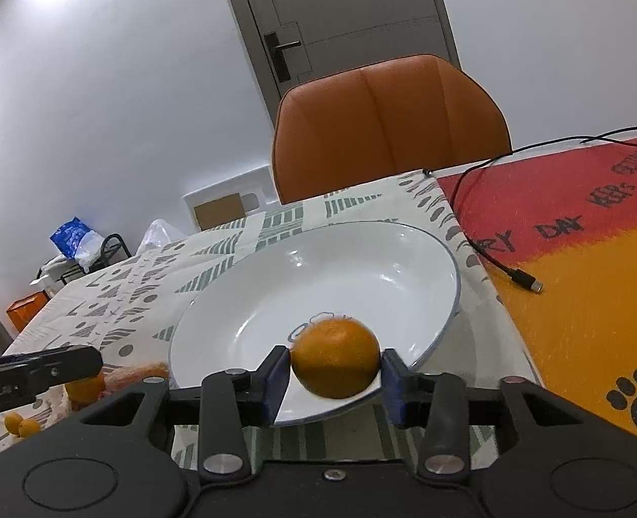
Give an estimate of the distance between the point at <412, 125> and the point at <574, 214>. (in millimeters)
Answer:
487 millimeters
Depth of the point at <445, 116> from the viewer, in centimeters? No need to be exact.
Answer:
71 centimeters
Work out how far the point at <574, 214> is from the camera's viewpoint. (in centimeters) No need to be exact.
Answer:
31 centimeters
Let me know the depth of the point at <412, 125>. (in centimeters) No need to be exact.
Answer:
73 centimeters
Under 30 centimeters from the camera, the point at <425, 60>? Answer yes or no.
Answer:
no
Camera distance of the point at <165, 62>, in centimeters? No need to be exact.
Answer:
148 centimeters
